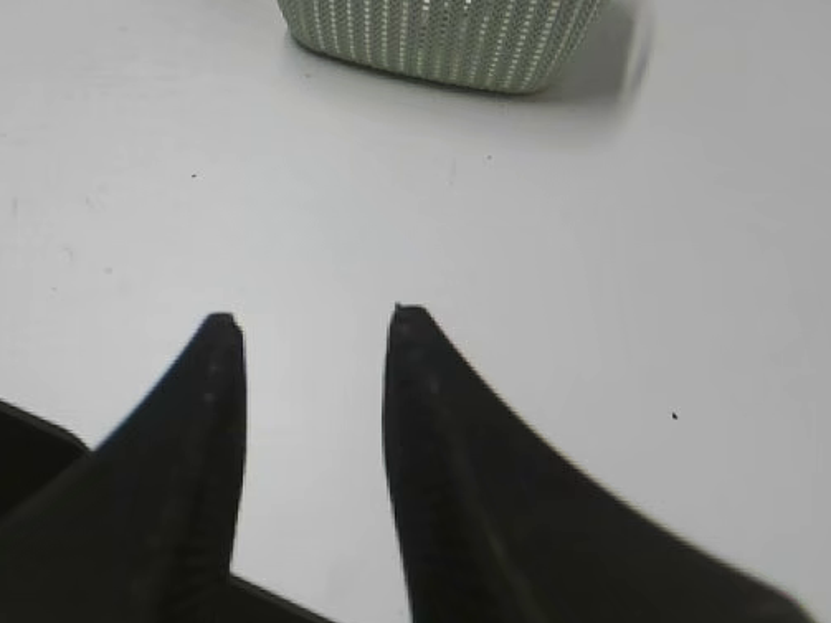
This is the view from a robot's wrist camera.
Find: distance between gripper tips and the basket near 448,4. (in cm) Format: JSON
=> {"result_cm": 33.9}
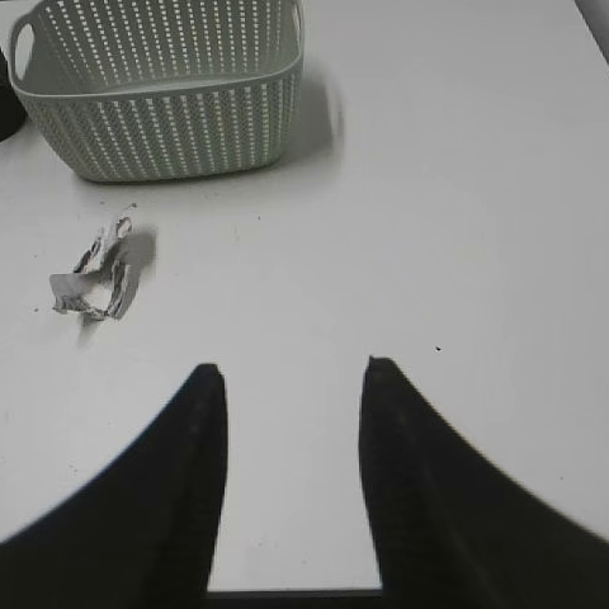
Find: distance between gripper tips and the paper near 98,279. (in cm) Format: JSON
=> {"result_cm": 32.8}
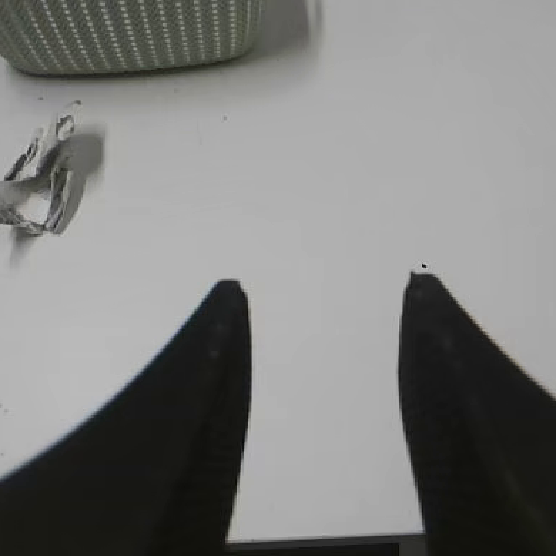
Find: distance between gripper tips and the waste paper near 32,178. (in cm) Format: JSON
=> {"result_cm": 33.0}
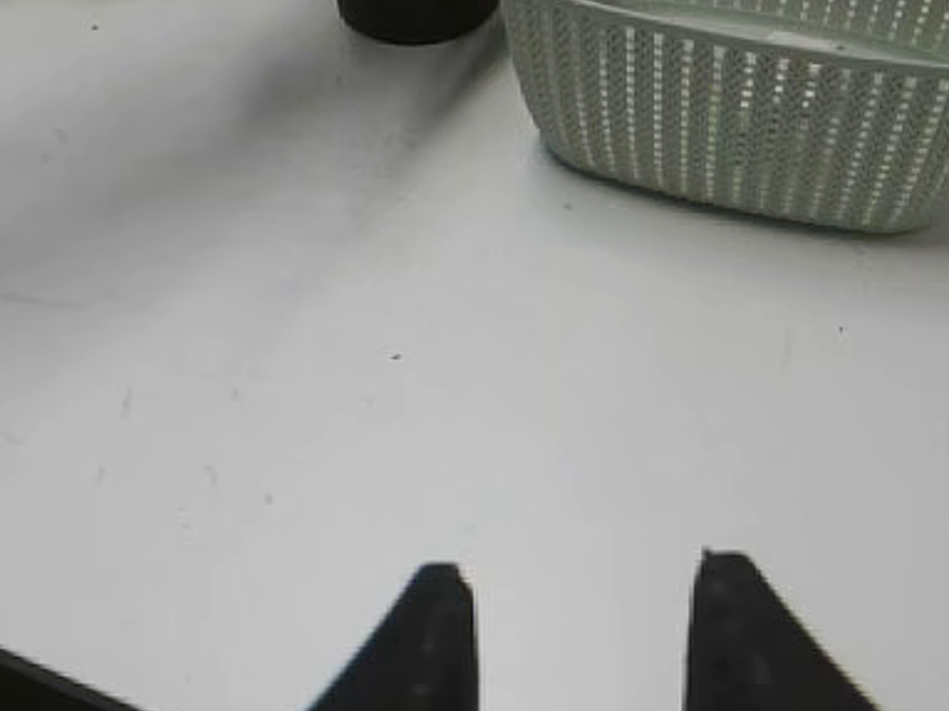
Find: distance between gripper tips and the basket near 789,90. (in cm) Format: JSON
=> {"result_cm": 33.5}
